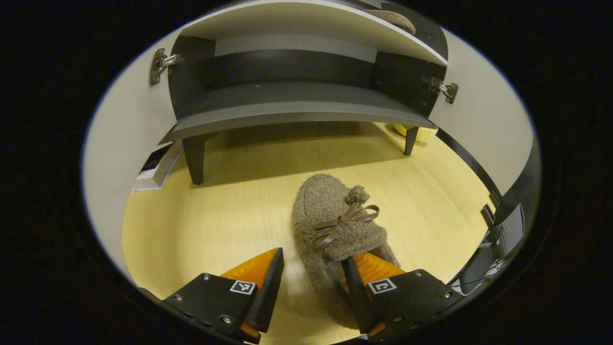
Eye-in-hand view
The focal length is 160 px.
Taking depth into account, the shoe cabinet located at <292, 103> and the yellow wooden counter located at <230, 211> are 18.3 centimeters apart.
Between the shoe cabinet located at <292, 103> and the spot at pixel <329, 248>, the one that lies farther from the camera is the shoe cabinet located at <292, 103>.
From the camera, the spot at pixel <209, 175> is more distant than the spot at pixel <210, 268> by 10.6 centimeters.
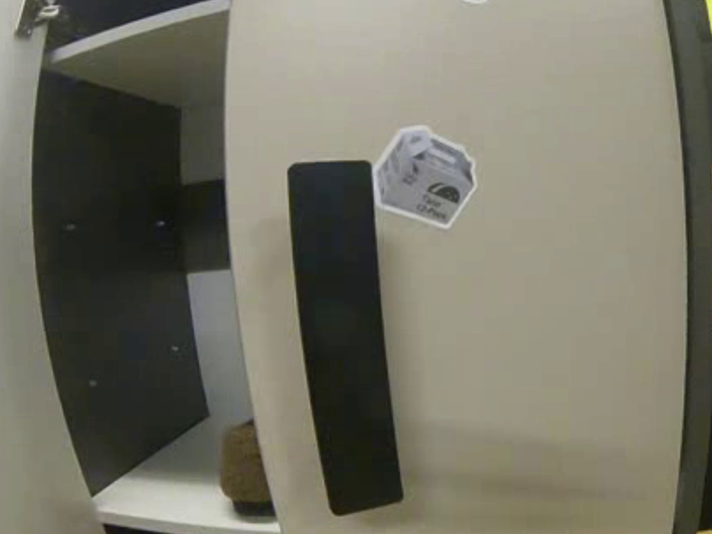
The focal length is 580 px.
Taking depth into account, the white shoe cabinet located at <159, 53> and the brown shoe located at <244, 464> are 40.7 centimeters apart.
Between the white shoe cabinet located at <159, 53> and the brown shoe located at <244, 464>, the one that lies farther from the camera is the white shoe cabinet.
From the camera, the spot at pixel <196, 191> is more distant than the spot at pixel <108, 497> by 24.7 centimeters.
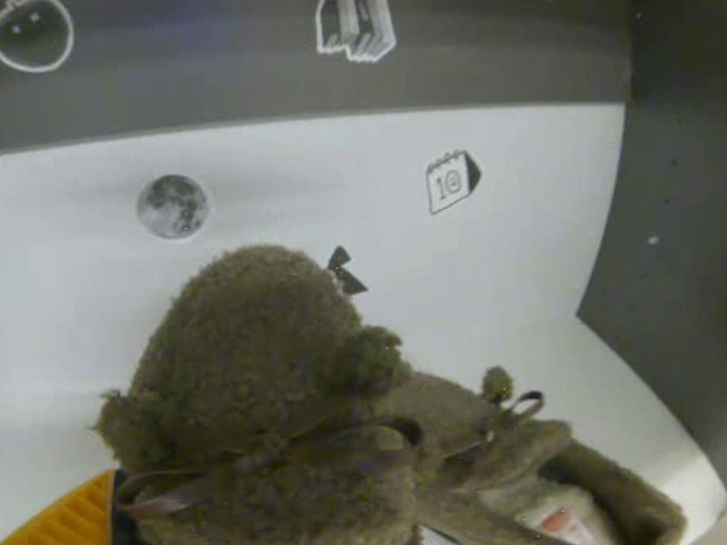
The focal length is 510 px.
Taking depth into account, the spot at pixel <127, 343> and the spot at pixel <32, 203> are 12.5 centimeters apart.
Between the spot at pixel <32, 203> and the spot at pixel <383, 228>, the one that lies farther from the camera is the spot at pixel <383, 228>.
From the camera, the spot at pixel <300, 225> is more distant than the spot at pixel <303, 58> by 5.6 centimeters.
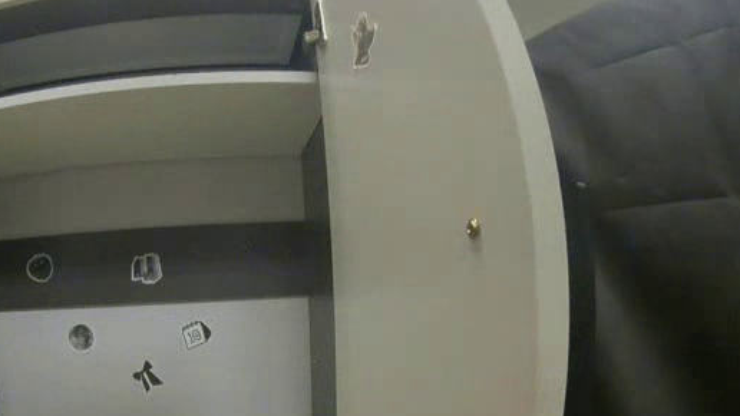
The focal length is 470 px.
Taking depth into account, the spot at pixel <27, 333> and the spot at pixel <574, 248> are 109.0 centimeters apart.
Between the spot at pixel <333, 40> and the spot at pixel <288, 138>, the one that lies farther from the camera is the spot at pixel <288, 138>.
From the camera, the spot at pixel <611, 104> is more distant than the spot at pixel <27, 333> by 42.1 centimeters.
